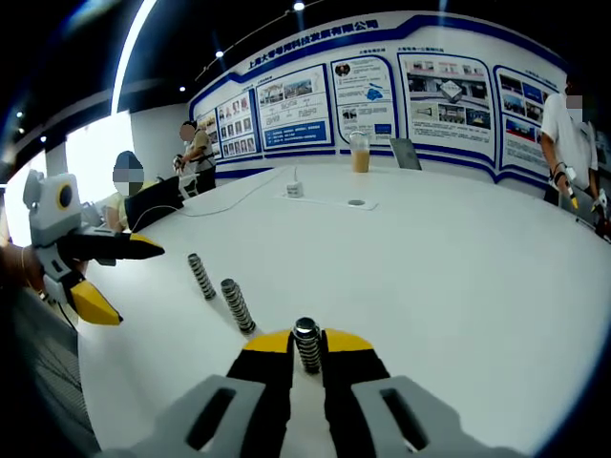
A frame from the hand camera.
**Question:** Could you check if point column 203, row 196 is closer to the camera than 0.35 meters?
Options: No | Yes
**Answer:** No

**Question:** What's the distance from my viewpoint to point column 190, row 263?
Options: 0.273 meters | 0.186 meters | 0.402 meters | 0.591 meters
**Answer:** 0.186 meters

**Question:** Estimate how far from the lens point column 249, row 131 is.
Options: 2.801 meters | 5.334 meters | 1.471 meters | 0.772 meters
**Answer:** 2.801 meters

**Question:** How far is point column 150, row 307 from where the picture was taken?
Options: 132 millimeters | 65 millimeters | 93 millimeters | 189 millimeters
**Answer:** 189 millimeters

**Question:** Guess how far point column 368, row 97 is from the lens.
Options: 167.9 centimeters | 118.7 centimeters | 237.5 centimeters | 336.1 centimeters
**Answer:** 167.9 centimeters

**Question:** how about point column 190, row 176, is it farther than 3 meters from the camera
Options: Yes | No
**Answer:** No

